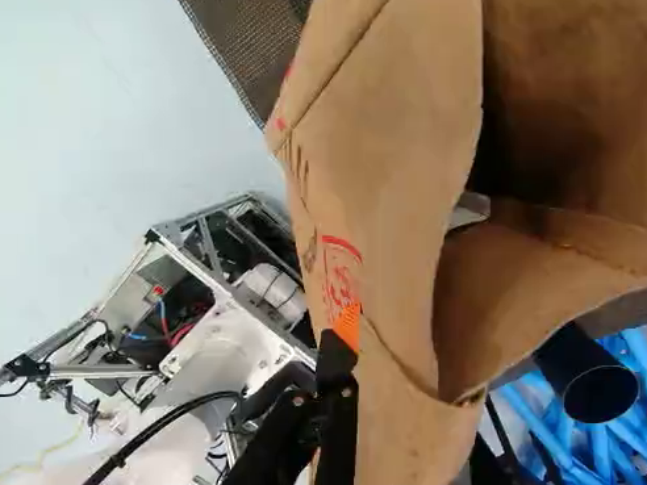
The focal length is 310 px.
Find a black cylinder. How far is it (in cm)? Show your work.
Location: (597, 387)
Opposite edges: (563, 403), (607, 351)
Apparent size = √((607 - 563)² + (403 - 351)²) = 68 px
Physical size ≈ 8.1 cm
Distance = focal length × physical size / apparent size = 310 × 8.1 / 68 = 36.9 cm
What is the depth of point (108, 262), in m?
1.186
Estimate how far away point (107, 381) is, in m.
0.741
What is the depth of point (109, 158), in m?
1.051
